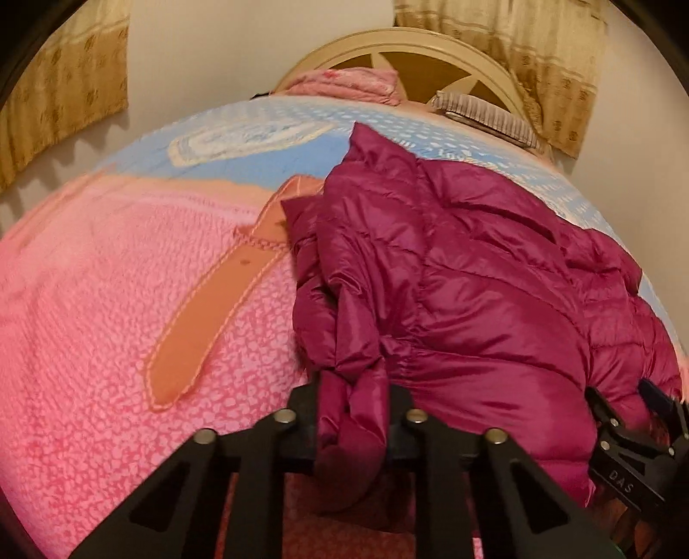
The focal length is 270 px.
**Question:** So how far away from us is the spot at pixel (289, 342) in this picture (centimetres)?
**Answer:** 14.5 cm

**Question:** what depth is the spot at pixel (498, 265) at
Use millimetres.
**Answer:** 135 mm

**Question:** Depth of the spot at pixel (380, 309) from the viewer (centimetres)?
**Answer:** 11.8 cm

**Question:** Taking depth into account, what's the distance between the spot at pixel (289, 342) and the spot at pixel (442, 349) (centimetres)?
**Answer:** 8.2 cm

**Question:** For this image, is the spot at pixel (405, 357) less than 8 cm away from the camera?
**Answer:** no

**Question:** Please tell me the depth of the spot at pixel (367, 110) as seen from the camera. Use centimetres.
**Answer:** 75.6 cm

